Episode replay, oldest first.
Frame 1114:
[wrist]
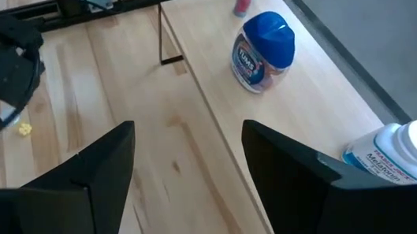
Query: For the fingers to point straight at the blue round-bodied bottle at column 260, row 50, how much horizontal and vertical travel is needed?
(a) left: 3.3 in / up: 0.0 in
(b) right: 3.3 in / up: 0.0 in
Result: b
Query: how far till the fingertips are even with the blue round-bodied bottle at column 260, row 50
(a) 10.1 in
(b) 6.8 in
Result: b
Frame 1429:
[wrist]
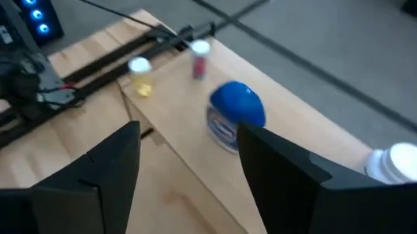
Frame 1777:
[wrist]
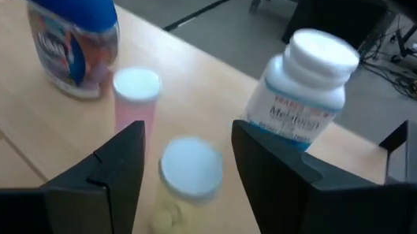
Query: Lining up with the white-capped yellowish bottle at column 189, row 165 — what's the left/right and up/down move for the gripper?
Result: Left: 0.1 in / down: 0.3 in
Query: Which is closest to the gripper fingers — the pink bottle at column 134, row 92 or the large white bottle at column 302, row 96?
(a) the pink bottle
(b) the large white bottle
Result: a
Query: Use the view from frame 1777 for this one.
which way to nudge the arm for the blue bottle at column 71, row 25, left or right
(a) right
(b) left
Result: b
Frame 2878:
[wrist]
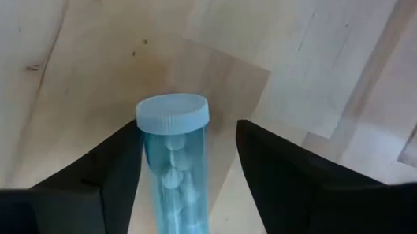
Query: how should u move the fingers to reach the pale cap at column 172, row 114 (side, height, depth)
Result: Left: 0.4 in / up: 0.7 in / back: 0.7 in
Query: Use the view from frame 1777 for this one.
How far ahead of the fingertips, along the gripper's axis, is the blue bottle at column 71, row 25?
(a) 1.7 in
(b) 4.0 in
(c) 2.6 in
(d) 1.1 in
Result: c
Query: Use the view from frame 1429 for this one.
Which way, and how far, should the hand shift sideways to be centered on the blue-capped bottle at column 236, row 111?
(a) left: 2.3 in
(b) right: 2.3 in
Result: b
